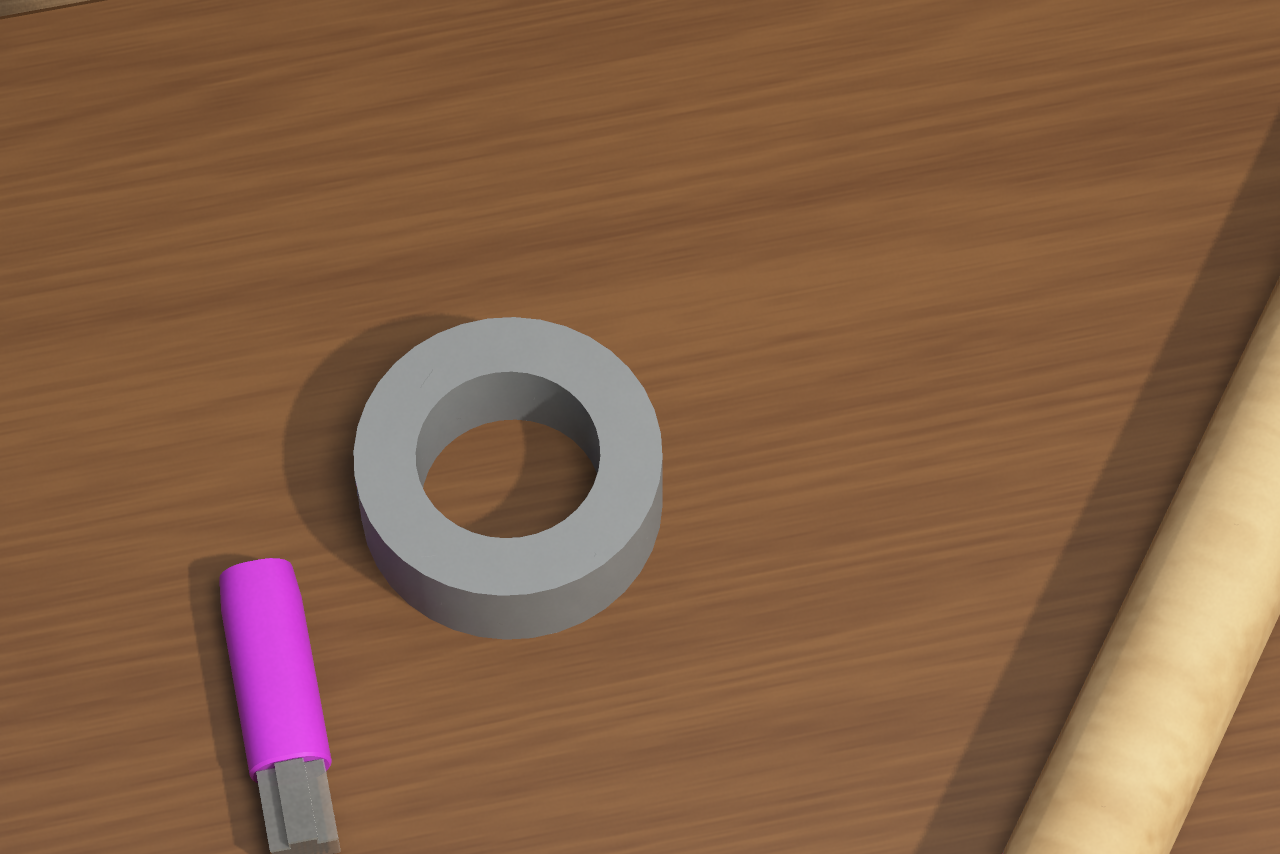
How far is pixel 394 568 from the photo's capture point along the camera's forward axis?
0.709 meters

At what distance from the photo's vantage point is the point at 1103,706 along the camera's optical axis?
0.684 metres

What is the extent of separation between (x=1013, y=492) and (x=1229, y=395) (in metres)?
0.042

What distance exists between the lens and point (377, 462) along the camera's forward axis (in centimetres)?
70.9

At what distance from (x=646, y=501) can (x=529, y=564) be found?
0.076 feet

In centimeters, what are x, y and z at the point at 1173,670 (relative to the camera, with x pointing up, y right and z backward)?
(-4.1, 8.9, -68.4)

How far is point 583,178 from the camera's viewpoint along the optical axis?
0.756m

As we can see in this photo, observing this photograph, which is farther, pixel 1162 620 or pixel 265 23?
pixel 265 23

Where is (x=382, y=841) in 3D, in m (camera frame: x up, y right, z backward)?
(-0.071, -0.044, -0.699)

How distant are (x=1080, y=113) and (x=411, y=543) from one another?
0.155 m

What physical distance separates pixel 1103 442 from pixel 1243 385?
0.101 ft

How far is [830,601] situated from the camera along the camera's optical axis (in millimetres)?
718

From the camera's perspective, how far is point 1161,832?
0.677m

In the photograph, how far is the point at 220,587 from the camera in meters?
0.711

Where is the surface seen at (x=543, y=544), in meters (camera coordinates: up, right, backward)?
(-0.020, -0.017, -0.702)

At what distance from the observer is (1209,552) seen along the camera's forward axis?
27.31 inches

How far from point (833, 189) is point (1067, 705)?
109mm

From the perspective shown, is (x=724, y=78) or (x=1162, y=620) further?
(x=724, y=78)

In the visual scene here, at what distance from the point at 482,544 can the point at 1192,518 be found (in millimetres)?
121

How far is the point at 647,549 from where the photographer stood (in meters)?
0.718

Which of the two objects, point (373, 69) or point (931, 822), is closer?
point (931, 822)
